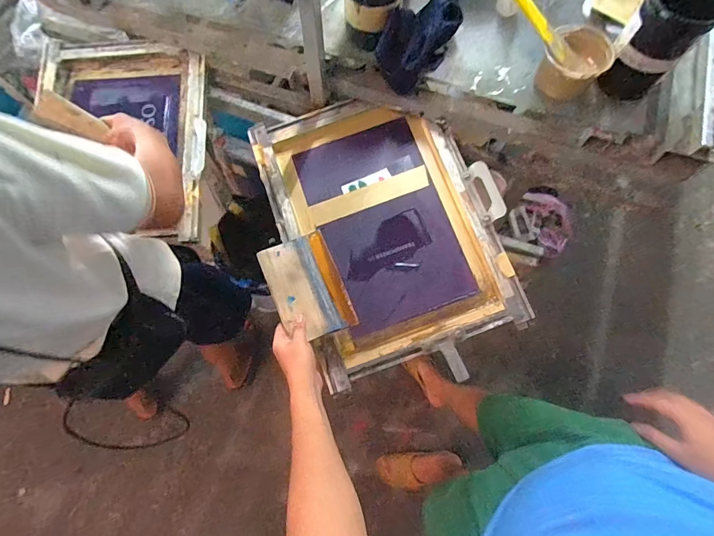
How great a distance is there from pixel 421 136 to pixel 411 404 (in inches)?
34.45

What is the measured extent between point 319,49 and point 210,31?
26.9cm

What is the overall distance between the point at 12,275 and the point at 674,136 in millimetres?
946

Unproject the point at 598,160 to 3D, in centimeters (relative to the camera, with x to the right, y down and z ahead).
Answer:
(46.2, -20.5, 73.6)

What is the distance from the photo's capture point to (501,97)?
706mm

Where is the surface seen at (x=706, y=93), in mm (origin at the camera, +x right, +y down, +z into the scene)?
(599, -299, 660)

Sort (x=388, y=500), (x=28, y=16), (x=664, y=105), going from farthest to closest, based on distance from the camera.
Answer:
(x=28, y=16), (x=388, y=500), (x=664, y=105)

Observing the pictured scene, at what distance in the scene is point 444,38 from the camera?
0.709 m

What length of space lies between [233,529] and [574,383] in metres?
1.204

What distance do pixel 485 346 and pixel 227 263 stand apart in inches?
35.49

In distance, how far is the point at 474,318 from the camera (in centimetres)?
70.6

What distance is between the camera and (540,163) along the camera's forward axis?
0.783 meters

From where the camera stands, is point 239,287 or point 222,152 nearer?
point 222,152

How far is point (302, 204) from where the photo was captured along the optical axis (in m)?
0.794

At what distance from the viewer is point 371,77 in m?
0.755

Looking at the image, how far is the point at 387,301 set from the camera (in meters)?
0.759

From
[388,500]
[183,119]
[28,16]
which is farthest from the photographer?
[28,16]

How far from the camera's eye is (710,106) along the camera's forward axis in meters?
0.655

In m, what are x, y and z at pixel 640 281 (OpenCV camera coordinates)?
(1.072, 0.049, 1.459)

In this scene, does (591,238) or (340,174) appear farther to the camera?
(591,238)

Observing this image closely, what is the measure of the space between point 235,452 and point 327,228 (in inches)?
35.65

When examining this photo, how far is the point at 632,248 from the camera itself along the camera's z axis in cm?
144.5

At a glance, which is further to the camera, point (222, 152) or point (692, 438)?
point (222, 152)
